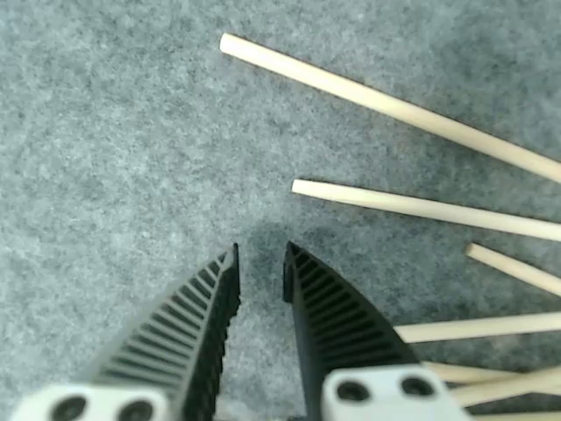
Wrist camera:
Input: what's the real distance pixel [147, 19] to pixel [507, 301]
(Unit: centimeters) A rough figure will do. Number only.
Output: 14
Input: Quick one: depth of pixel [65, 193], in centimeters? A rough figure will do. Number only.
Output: 12
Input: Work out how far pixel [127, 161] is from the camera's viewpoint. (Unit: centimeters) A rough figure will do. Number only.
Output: 12
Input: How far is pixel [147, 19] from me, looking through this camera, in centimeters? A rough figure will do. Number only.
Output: 11
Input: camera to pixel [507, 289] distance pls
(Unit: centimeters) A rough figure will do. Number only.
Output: 13
